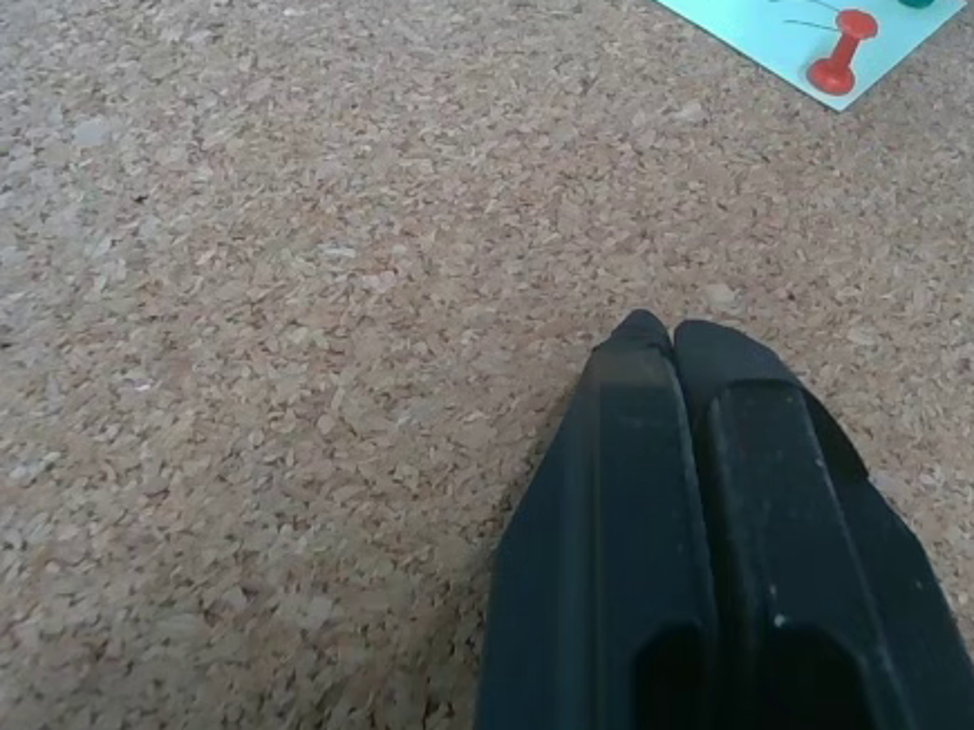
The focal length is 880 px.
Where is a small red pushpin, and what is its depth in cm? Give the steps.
Location: (831, 75)
Endpoints: (824, 91), (864, 11)
Span in the image = sqrt((864 - 824)**2 + (91 - 11)**2) = 89 px
Actual span ~ 1.4 cm
Distance from the camera = focal length * actual span / span in the image = 880 * 1.4 / 89 = 13.8 cm
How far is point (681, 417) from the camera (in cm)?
8.0
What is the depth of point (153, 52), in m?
0.13
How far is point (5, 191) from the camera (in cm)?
11.0
